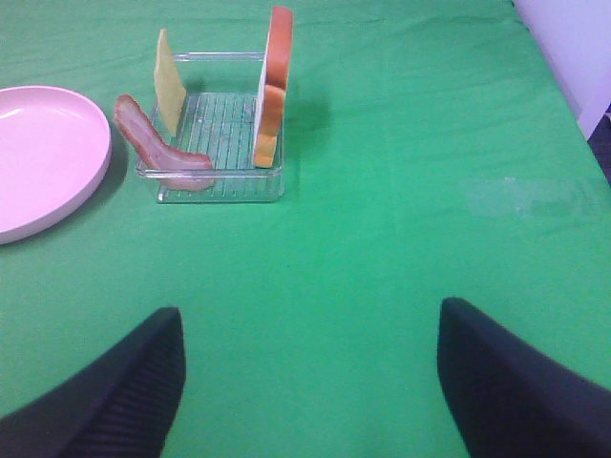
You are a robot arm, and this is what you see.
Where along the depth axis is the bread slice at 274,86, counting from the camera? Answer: From the lens, the bread slice at 274,86 is about 422 millimeters away.
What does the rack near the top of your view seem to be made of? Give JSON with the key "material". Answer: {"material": "metal wire"}
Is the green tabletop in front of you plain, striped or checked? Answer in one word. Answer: Plain
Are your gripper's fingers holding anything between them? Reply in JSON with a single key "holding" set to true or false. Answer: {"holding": false}
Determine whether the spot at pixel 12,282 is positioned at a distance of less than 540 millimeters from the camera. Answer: yes
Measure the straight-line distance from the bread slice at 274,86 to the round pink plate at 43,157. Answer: The vector from the bread slice at 274,86 to the round pink plate at 43,157 has a length of 251 millimeters.
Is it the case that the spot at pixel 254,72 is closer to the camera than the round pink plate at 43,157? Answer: no
